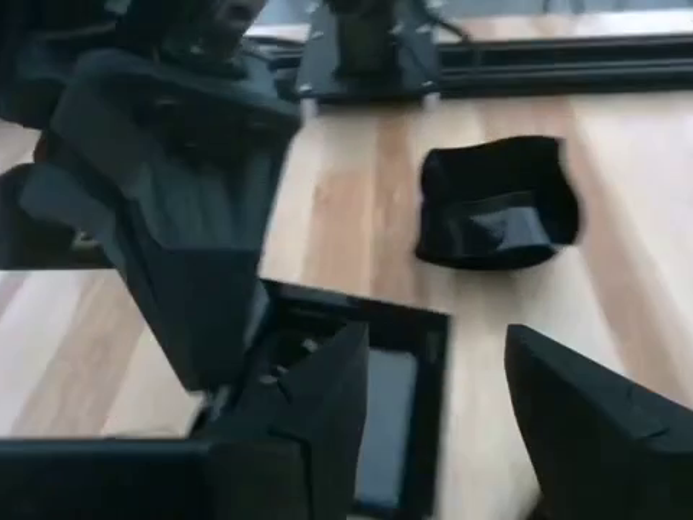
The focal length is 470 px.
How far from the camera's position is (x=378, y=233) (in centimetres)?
31.5

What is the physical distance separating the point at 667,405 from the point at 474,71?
1.336ft

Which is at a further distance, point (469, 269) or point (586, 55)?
point (586, 55)

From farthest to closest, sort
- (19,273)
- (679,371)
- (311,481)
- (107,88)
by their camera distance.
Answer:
(19,273) → (679,371) → (107,88) → (311,481)

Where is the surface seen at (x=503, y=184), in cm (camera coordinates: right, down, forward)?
(9.5, -4.6, 27.6)

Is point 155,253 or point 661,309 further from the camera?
point 661,309

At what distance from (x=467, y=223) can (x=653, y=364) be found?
12.4 cm

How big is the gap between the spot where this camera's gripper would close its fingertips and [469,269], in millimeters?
171

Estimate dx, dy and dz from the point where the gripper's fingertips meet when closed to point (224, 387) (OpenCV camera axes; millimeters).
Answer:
(-56, 18, 33)

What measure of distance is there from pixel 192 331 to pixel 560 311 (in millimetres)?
204

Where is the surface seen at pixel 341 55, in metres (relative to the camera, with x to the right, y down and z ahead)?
(-0.003, -0.177, 0.411)

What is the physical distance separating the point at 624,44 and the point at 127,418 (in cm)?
49.9

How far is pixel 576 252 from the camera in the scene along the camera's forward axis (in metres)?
0.285

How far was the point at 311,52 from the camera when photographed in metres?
0.443

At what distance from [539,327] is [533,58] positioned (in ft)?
0.961

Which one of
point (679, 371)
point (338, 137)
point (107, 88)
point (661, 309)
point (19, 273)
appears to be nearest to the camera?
point (107, 88)

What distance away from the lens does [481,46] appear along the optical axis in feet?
1.445

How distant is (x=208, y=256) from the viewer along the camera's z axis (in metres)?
0.140

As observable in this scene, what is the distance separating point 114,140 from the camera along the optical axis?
0.434 feet

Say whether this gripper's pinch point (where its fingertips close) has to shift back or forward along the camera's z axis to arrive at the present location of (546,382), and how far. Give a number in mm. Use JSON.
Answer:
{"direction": "back", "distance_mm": 27}

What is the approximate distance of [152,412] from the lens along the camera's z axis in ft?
0.807

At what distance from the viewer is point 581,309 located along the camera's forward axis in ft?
0.840

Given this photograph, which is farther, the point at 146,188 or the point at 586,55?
the point at 586,55

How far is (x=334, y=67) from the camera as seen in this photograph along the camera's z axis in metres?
0.422

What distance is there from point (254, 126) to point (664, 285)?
0.250 m

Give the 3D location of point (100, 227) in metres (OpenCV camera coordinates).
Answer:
(-0.070, -0.009, 0.142)

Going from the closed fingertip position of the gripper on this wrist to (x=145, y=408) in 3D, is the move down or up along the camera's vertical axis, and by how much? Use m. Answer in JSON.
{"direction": "down", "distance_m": 0.056}
